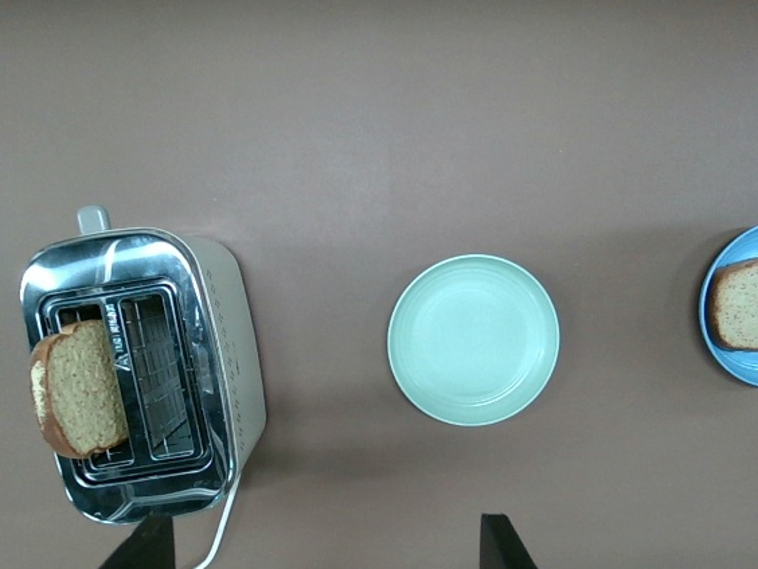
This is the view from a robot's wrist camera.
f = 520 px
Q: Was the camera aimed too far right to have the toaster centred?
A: yes
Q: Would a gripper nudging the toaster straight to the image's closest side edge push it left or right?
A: left
